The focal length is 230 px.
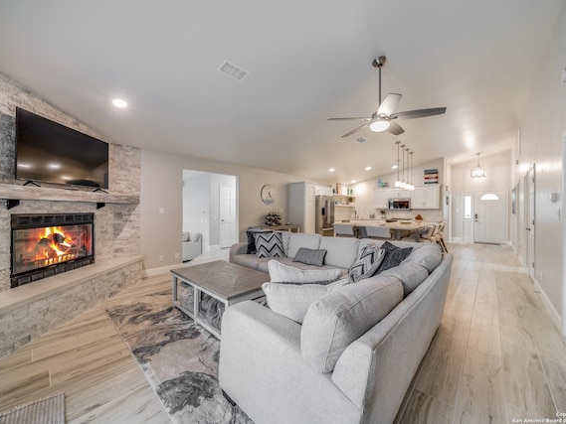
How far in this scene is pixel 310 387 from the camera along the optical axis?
1060 millimetres

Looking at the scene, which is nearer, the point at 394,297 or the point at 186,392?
the point at 394,297

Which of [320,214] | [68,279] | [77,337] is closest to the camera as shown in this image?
[77,337]

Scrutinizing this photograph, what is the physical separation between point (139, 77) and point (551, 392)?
4.52 m

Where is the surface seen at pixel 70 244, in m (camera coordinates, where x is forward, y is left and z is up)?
(3.27, 3.03, -0.46)

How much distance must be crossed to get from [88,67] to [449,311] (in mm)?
4952

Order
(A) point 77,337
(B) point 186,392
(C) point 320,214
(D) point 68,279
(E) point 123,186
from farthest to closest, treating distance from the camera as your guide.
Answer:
1. (C) point 320,214
2. (E) point 123,186
3. (D) point 68,279
4. (A) point 77,337
5. (B) point 186,392

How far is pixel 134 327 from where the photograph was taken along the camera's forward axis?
253cm

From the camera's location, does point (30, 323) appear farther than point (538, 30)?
No

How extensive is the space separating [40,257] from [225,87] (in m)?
3.11

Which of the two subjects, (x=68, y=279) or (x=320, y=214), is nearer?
(x=68, y=279)

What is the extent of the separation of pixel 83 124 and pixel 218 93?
2170 mm

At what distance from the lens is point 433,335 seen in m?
2.21

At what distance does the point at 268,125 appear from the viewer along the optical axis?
13.7 feet

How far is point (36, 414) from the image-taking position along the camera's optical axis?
4.79ft

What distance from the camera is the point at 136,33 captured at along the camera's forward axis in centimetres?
204

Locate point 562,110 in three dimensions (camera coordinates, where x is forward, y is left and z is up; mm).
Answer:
(2496, -2936, 1069)

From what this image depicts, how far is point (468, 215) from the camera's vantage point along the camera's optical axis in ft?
29.4

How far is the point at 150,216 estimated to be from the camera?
453 centimetres

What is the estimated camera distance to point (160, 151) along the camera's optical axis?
4.61 metres

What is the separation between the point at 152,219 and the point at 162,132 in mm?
1732

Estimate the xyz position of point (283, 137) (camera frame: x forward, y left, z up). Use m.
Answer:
(4.77, 0.00, 1.53)

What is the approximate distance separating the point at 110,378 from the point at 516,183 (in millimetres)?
8840
